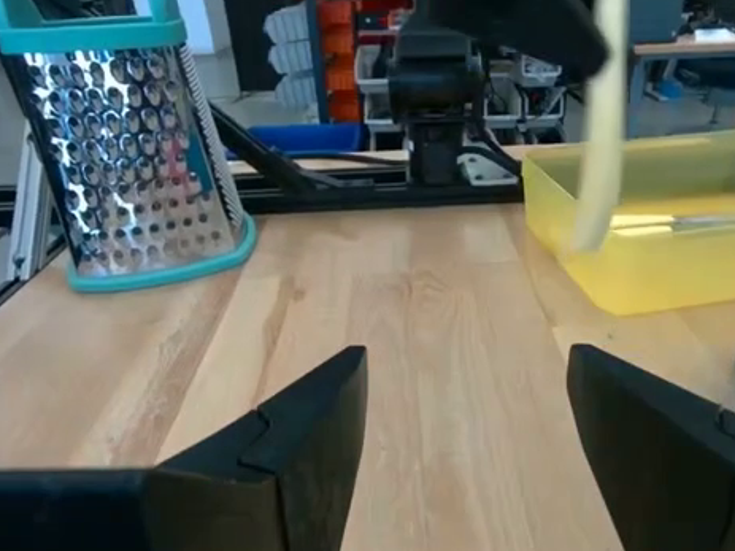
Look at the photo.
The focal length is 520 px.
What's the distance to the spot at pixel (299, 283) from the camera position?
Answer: ~43.1 cm
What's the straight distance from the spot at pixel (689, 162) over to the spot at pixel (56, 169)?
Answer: ~57.1 cm
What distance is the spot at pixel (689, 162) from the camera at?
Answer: ~49.0 cm
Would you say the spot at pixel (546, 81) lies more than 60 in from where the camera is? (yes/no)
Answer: Yes
